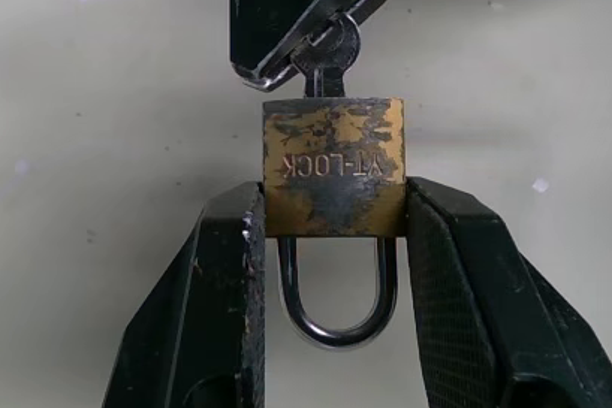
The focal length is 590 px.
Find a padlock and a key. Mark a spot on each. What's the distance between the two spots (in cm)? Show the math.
Padlock: pixel (332, 166), depth ≈ 9.5 cm
Key: pixel (326, 68), depth ≈ 10.7 cm
Gap across the image ≈ 1.8 cm
Depth gap = 10.7 − 9.5 = 1.2 cm
Straight-line distance = √(gap across the image² + depth gap²) = √(1.8² + 1.2²) = 2.2 cm
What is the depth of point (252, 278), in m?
0.072
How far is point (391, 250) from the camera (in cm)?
9.8
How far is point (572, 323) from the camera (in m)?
0.063
